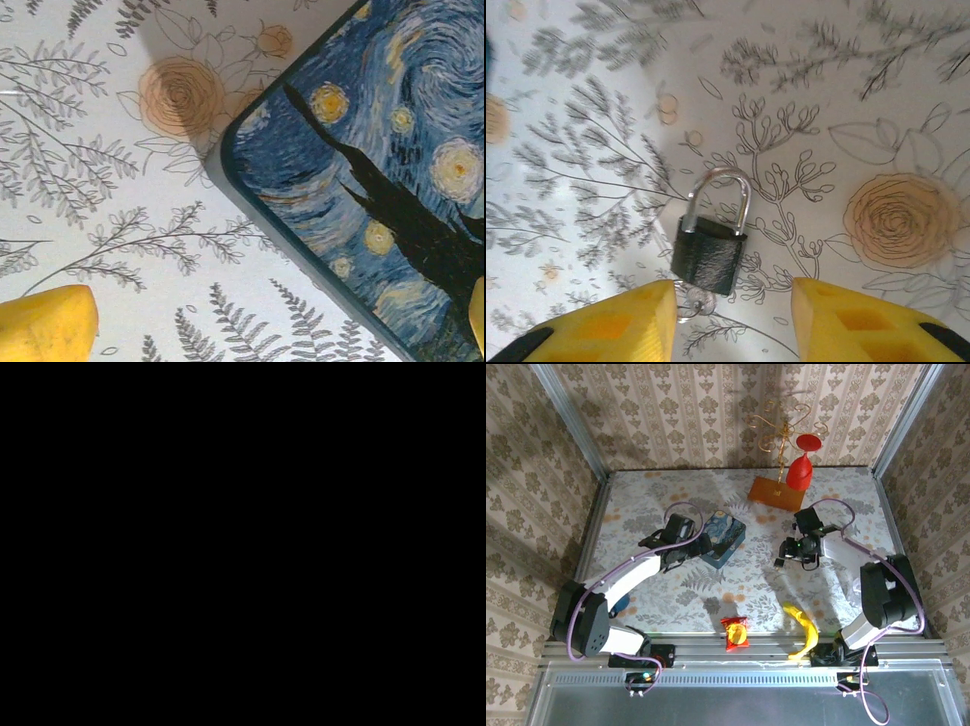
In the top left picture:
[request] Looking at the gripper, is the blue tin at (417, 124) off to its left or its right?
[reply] Right
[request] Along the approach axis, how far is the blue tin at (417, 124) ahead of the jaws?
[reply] 5.4 cm
